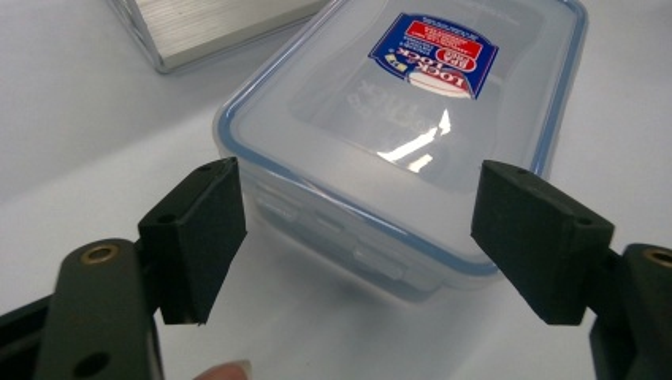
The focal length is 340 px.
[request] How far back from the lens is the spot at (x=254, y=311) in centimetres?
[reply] 15.7
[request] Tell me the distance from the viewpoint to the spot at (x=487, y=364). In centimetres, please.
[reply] 15.3
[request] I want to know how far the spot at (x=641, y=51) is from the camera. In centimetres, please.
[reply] 29.7
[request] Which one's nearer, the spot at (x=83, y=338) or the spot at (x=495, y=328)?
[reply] spot at (x=83, y=338)
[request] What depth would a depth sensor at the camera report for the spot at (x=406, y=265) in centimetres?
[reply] 15.4
